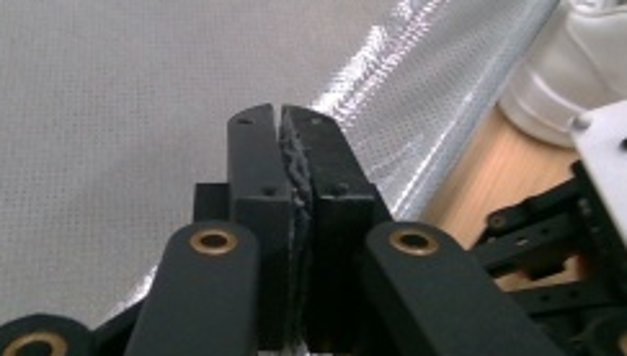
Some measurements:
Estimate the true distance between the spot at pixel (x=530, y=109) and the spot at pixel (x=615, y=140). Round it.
Approximately 17 centimeters
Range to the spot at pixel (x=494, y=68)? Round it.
Approximately 13 centimeters
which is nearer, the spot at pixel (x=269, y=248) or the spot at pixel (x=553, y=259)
The spot at pixel (x=269, y=248)
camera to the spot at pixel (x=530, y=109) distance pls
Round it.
Approximately 38 centimeters
